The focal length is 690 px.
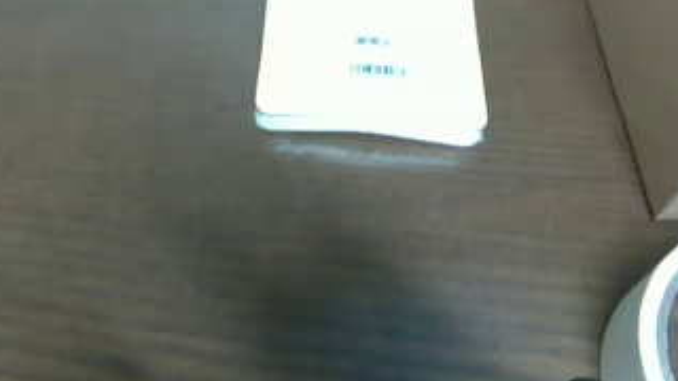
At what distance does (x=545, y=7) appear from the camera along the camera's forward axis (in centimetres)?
29.2

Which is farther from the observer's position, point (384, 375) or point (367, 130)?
point (367, 130)

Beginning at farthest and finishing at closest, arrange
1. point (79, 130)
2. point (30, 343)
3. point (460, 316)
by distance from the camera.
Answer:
1. point (79, 130)
2. point (460, 316)
3. point (30, 343)

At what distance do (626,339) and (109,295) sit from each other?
146 mm

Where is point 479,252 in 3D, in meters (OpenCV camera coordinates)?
(0.043, 0.020, 0.227)

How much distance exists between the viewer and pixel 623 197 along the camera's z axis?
244 millimetres

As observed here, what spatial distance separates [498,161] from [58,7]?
0.183 meters

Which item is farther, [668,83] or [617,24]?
[617,24]

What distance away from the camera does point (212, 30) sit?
26.8 centimetres

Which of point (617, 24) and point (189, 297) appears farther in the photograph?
point (617, 24)

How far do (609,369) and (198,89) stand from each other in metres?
0.160

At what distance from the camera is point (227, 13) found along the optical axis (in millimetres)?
274

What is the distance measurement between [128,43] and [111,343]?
12.3 cm

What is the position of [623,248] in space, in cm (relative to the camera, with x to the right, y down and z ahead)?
(8.8, 1.8, 23.4)

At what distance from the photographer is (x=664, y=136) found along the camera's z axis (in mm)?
231

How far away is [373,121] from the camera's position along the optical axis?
9.45 inches

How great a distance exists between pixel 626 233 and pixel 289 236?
0.108 m

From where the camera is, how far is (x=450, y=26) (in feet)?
0.855

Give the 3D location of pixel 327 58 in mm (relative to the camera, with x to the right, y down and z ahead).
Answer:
(-5, -47, 246)

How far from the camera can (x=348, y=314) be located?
21.1cm

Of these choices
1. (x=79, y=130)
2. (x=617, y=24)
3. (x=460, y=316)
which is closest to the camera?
(x=460, y=316)

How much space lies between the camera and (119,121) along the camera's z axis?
24.0cm

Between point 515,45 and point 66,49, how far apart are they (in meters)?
0.175
